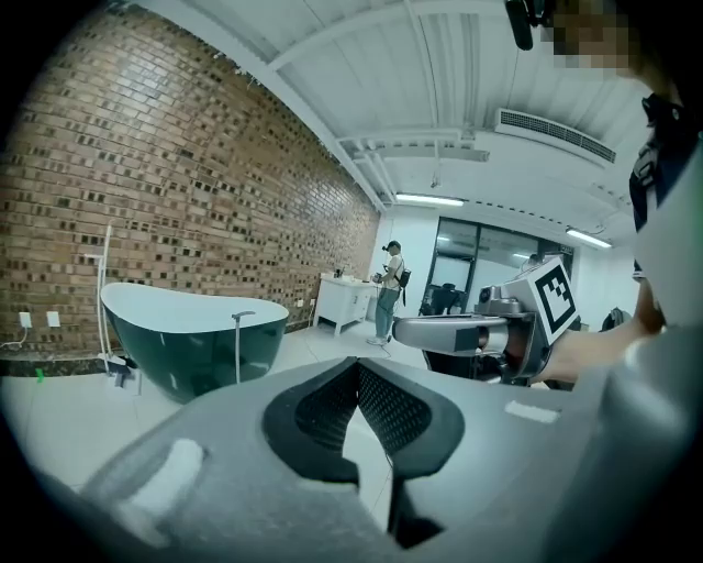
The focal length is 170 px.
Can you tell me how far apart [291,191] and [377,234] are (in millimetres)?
2600

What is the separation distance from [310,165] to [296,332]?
2.06m

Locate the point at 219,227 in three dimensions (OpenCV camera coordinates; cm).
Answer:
(-103.7, -39.2, 103.8)

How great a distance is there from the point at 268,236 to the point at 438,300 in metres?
2.96

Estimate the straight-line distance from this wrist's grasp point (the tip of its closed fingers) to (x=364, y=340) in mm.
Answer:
2324

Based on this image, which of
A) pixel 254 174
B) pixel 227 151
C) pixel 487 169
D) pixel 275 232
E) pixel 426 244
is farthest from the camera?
pixel 426 244

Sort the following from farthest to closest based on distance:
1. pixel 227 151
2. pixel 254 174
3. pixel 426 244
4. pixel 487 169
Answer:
pixel 426 244 → pixel 487 169 → pixel 254 174 → pixel 227 151

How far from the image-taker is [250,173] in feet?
3.70

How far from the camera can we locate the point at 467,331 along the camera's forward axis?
0.11 meters

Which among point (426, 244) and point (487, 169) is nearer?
point (487, 169)

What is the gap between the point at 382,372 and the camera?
8.6 cm

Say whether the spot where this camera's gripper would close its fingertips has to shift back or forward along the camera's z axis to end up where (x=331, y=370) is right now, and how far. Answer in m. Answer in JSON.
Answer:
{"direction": "back", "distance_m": 0.020}

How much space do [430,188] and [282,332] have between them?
340.3 cm

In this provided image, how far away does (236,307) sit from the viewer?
1.24 meters

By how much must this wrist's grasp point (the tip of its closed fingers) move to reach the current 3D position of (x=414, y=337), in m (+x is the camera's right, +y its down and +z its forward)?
(0.040, -0.007, 0.012)

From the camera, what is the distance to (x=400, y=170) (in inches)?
99.58

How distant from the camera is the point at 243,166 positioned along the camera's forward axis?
3.443ft

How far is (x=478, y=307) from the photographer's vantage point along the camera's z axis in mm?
165

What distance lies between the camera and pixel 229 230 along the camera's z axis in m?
1.12

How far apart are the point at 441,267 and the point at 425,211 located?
1.32 m

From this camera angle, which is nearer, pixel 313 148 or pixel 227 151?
pixel 227 151

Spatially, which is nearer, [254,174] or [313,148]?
[254,174]

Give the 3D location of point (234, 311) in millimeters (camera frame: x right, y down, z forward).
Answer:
(-1003, 284, 1201)

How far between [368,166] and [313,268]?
1.94m

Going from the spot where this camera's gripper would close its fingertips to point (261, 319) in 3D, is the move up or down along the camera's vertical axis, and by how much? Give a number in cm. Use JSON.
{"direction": "down", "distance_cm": 22.2}

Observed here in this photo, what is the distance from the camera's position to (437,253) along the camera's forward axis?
346.6 cm

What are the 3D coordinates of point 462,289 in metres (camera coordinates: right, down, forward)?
(2.399, 0.260, 3.261)
